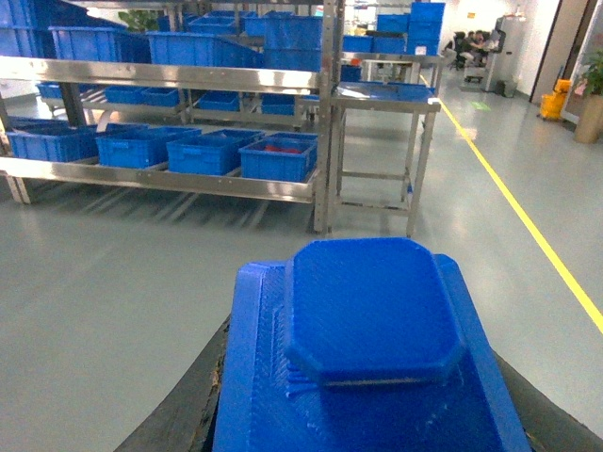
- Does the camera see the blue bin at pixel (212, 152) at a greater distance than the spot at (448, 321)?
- Yes.
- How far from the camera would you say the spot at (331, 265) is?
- The range from the camera to the spot at (331, 265) is 7.1 centimeters.
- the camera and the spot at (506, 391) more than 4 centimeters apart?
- Yes.
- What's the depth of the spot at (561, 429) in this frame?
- Along the camera's viewing axis, the spot at (561, 429) is 6.3 centimeters out.
